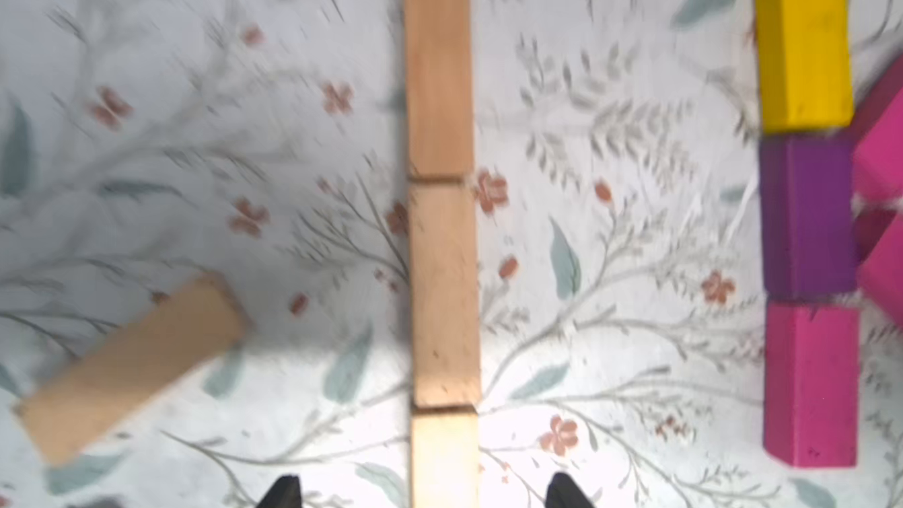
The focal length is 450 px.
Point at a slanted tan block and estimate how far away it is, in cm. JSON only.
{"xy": [196, 324], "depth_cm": 15.5}
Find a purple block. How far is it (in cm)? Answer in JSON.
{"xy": [806, 190], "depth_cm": 17.7}
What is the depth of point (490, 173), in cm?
17.9
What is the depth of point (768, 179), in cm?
18.5
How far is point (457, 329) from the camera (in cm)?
16.3
